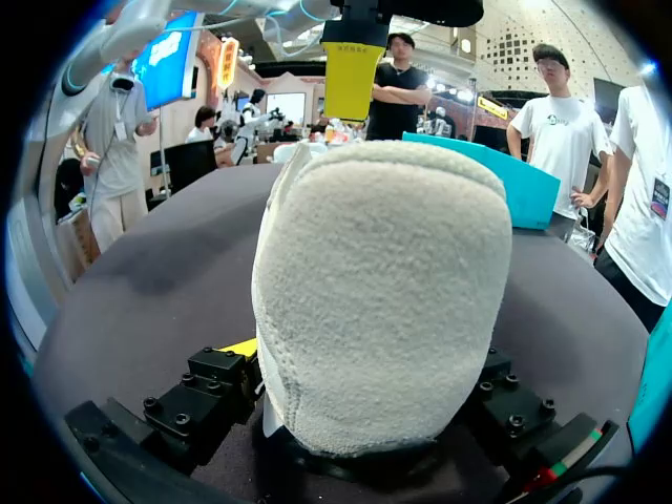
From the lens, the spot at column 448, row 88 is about 400.1 centimeters away.
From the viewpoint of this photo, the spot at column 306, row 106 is 495.7 centimeters away.
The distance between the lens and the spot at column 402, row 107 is 121.5 centimeters.
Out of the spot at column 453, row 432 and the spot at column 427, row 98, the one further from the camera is the spot at column 427, row 98.
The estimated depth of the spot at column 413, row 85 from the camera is 115.1 centimeters.
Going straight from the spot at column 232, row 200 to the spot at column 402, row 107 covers 136.5 centimeters.
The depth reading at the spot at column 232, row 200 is 37.6 centimeters.
